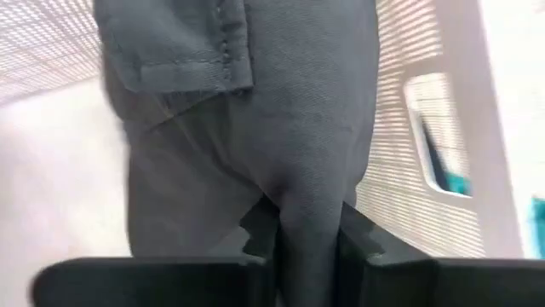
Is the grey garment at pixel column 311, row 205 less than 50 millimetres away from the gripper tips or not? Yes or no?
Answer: yes
